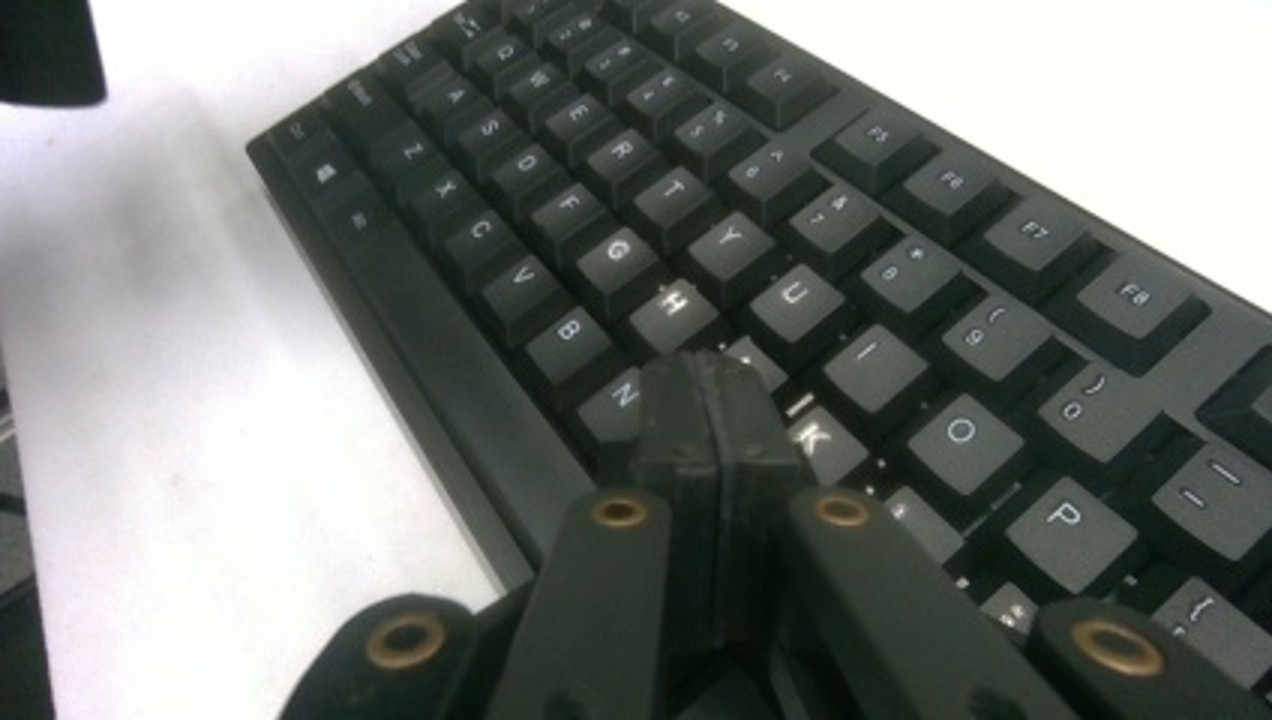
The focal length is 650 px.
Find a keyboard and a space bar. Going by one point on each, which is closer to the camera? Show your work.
Keyboard: pixel (598, 187), depth ≈ 15.1 cm
Space bar: pixel (532, 475), depth ≈ 11.9 cm
Depths: 11.9 < 15.1
Answer: space bar
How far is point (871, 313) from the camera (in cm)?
12.3
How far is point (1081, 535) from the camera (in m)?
0.094
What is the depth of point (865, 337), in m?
0.116
